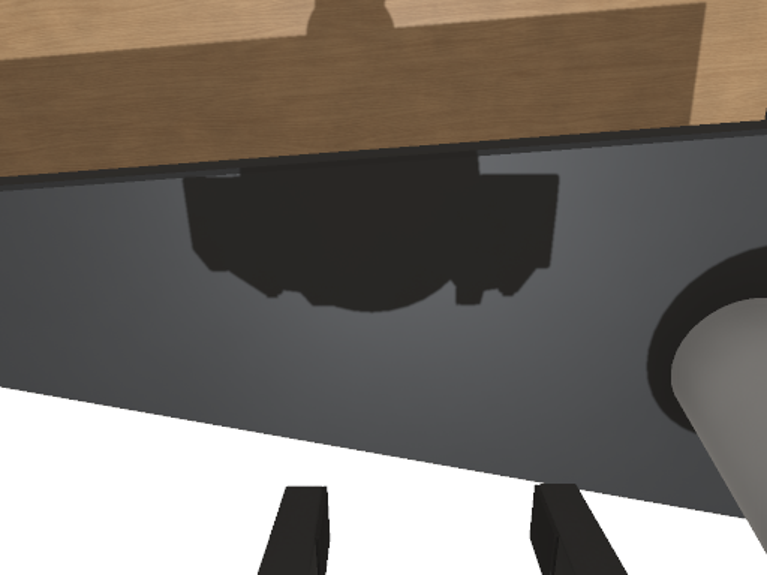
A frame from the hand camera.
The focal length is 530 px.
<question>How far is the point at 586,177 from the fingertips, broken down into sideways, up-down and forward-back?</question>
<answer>68 millimeters to the right, 63 millimeters up and 108 millimeters forward</answer>
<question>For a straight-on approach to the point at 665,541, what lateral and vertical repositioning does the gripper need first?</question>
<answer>136 millimeters to the right and 126 millimeters down</answer>
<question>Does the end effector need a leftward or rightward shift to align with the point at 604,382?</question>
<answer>Right</answer>
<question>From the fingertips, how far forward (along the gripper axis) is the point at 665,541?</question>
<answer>Approximately 117 millimeters</answer>
